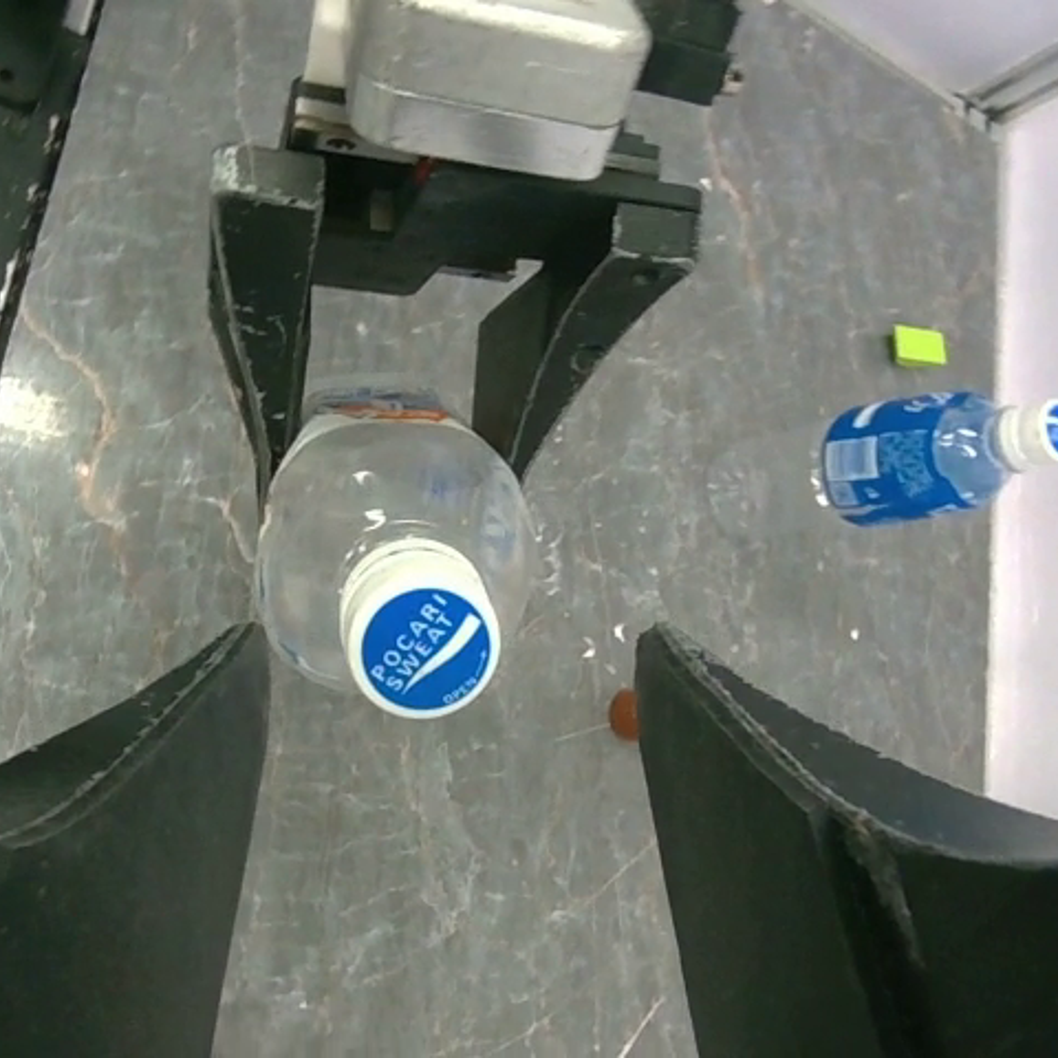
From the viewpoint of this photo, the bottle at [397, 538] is 20.5 centimetres away.
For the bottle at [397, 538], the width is 6.6 centimetres.
